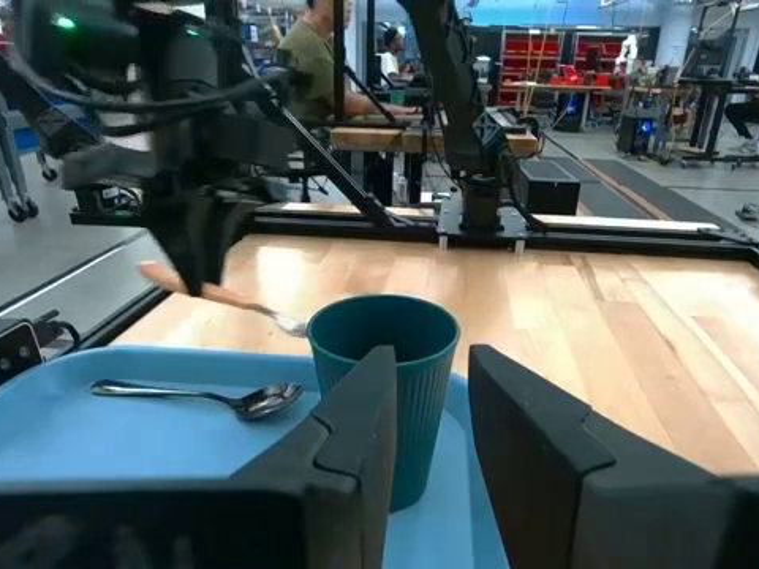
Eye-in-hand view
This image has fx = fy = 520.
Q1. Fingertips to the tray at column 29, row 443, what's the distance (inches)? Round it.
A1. 14 in

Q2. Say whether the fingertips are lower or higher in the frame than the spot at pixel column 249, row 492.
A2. higher

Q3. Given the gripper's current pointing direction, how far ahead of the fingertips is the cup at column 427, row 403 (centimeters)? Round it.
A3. 13 cm

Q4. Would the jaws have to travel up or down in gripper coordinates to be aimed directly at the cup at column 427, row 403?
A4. down

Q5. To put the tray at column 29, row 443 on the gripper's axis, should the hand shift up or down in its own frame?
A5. down

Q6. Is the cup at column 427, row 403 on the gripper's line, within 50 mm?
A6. no

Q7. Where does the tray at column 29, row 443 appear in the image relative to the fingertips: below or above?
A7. below

